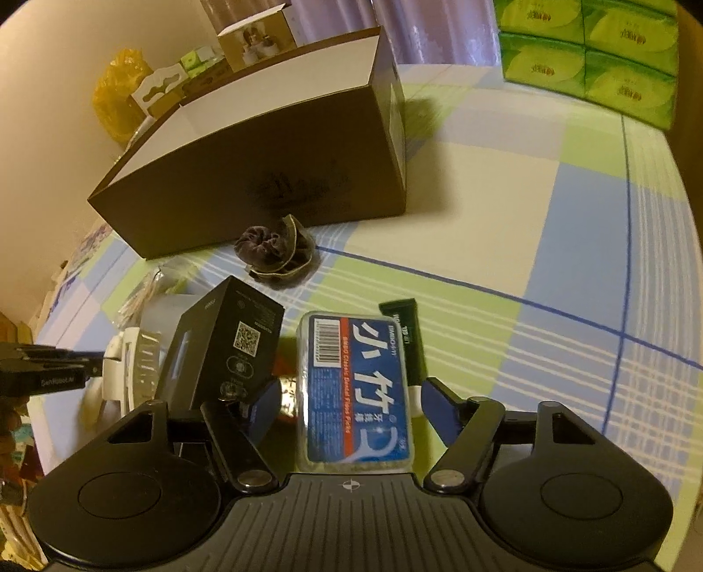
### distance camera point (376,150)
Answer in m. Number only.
0.216

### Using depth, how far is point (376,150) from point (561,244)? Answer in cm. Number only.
15.3

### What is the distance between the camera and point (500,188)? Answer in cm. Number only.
25.3

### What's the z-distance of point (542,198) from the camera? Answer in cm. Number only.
23.4

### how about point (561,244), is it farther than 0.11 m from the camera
yes

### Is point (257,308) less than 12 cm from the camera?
no

